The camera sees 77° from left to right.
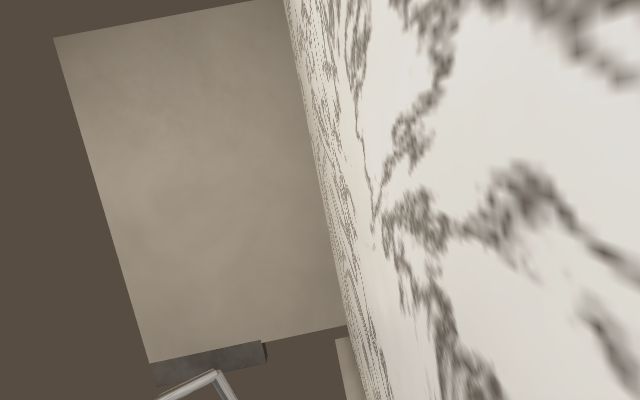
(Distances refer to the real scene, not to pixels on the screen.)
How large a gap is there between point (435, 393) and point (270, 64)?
150.7 centimetres

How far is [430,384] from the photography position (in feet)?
0.892

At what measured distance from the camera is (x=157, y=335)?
1.741 m

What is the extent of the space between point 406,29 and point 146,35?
163.7 cm

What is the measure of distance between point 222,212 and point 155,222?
0.913ft

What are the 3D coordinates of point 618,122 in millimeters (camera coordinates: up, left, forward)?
(14, -53, 71)

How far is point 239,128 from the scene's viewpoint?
5.316 feet

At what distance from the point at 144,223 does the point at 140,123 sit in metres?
0.407

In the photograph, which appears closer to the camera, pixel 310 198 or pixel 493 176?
pixel 493 176

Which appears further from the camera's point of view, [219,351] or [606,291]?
[219,351]

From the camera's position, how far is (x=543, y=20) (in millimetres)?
85

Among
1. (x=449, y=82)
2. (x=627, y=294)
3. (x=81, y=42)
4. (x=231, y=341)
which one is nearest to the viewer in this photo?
(x=627, y=294)

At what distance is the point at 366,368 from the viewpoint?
932mm

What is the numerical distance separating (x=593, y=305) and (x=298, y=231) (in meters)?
1.629

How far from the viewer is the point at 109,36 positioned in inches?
60.34

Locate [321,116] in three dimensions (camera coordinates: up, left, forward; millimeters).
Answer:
(154, -3, 738)

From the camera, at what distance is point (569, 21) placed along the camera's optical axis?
7.8 centimetres

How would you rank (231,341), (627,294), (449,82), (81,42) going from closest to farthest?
(627,294) < (449,82) < (81,42) < (231,341)

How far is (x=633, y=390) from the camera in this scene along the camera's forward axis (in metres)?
0.081

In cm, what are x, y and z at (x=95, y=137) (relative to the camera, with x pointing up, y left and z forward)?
(24.8, 89.1, 159.0)

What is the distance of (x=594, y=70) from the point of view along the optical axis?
0.244 ft

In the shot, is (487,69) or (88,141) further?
(88,141)

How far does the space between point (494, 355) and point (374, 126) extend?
0.175 m
